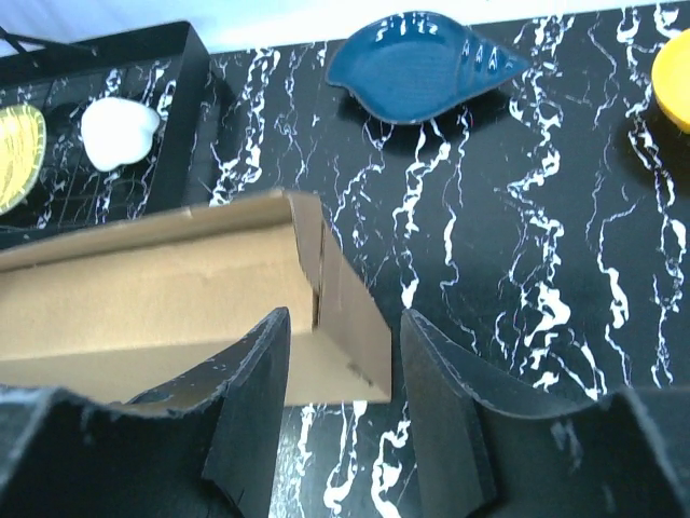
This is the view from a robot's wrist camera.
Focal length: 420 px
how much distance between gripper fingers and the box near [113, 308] ~14.9 centimetres
